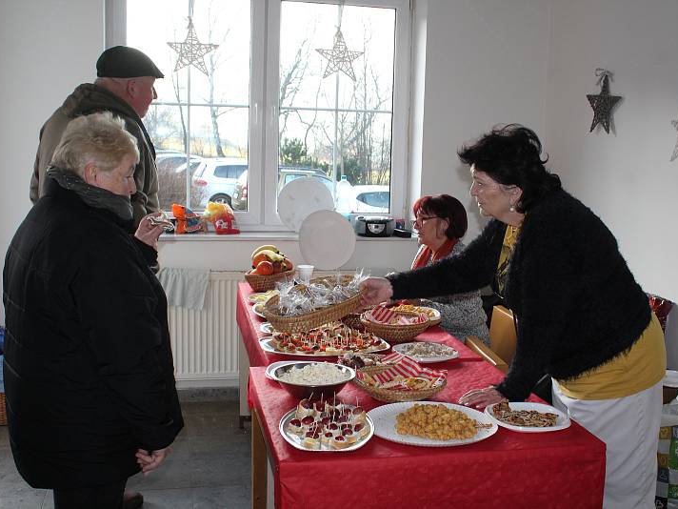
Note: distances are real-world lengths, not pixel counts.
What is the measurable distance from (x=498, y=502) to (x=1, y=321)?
3215 millimetres

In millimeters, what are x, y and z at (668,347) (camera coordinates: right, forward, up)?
(1504, 3178, -423)

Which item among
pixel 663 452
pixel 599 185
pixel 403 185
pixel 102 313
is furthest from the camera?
pixel 403 185

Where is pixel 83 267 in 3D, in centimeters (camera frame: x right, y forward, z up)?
(-57, 155, -3)

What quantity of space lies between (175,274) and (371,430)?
8.33ft

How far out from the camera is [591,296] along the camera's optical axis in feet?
6.05

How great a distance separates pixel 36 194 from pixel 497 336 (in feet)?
6.58

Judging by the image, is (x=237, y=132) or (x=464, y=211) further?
(x=237, y=132)

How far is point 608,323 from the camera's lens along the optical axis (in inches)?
74.4

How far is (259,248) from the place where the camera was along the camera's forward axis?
3.73m

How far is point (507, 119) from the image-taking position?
4333 mm

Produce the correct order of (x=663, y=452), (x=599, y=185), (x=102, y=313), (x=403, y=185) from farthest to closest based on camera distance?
(x=403, y=185), (x=599, y=185), (x=663, y=452), (x=102, y=313)

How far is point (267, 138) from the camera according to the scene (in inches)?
169

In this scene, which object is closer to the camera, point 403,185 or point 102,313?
point 102,313

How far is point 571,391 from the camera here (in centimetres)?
201

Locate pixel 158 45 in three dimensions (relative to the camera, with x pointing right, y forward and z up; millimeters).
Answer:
(-1058, 4097, 1226)

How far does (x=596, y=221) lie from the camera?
6.14ft

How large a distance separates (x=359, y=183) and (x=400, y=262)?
60 centimetres

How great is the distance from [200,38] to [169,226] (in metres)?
2.11

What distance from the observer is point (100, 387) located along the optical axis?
164 centimetres

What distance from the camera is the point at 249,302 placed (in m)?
3.16

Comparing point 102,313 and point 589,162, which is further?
point 589,162

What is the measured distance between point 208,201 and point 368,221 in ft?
3.29
